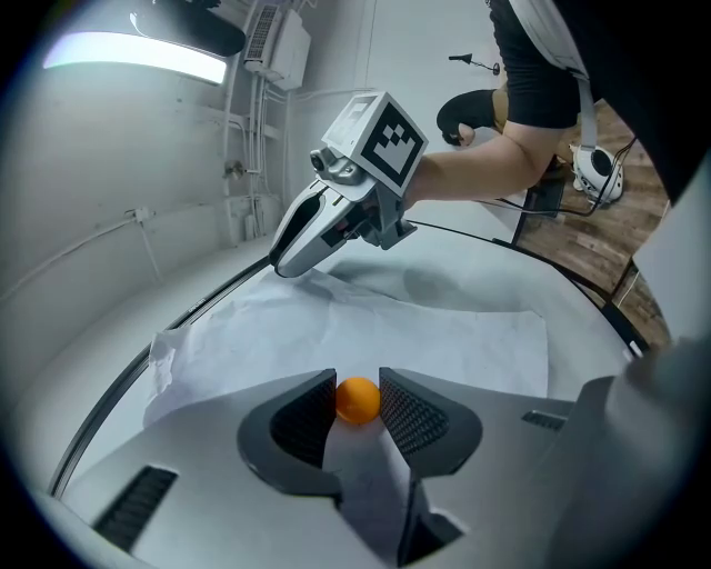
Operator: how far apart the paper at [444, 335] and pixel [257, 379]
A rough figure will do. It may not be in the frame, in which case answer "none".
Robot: 16 centimetres
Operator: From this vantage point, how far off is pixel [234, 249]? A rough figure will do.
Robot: 142 centimetres
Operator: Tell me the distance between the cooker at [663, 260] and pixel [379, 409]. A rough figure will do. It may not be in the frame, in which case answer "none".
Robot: none
